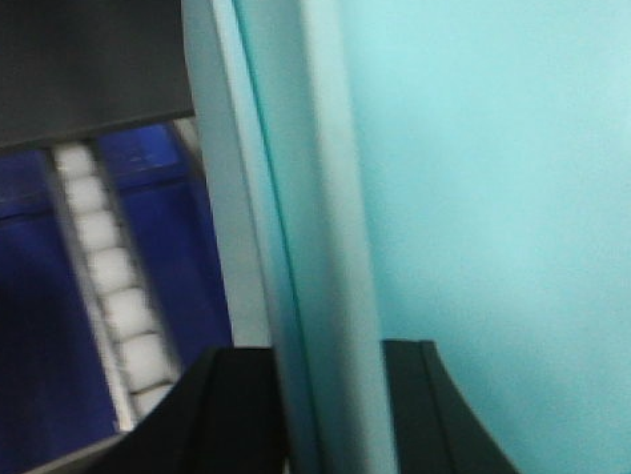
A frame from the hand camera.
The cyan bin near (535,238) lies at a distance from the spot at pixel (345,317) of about 12.1 cm.
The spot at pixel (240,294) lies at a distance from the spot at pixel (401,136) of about 7.0 cm.
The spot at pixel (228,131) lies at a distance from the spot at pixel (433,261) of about 7.9 cm.
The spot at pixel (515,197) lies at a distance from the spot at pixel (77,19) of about 51.3 cm.
